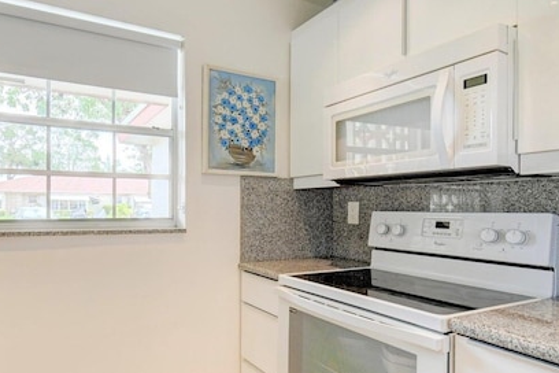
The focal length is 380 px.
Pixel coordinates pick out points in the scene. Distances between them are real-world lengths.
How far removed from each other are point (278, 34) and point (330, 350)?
5.65 feet

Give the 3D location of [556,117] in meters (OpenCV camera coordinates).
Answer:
(0.80, -0.20, 1.24)

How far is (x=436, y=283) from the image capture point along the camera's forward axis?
1.66 metres

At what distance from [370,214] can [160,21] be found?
4.87 ft

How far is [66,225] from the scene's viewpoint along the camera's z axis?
167 centimetres

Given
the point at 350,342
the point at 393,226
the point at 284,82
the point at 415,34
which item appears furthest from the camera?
the point at 284,82

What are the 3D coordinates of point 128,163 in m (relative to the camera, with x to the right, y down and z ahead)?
(-0.77, -0.11, 1.87)

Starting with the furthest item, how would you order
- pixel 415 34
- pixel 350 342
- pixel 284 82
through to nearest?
pixel 284 82 > pixel 415 34 > pixel 350 342

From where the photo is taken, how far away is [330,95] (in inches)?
71.7

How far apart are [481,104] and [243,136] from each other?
3.77 feet

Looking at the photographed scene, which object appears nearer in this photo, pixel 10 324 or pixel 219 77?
pixel 10 324

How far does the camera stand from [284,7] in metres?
2.32

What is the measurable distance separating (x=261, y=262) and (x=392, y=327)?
1.02 m

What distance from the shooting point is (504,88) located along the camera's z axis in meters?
1.29

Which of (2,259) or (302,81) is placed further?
(302,81)

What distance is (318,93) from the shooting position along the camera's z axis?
2075 millimetres

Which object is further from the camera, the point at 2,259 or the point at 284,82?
the point at 284,82

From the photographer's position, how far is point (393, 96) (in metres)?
1.57

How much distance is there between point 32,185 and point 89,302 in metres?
0.59

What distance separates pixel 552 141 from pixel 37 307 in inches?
77.4

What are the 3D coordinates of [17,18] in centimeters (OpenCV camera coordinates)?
(-113, -72, 157)

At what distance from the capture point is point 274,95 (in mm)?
2241

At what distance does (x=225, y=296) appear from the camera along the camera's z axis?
2.03 m
